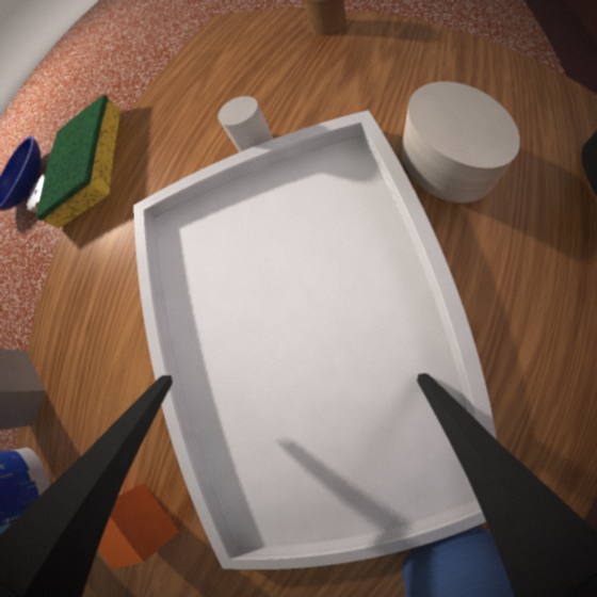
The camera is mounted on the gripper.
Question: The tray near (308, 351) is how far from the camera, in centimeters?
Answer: Somewhere near 12.3 cm.

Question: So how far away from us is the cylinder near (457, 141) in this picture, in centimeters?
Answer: About 9.6 cm.

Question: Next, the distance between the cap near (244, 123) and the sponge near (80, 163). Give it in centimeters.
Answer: The distance is about 13.0 cm.

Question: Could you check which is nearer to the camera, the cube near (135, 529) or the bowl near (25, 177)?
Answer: The nearer one is the cube.

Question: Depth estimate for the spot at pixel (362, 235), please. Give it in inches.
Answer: It's about 5.0 in away.

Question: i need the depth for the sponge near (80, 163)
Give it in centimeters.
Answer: Roughly 15.0 cm.

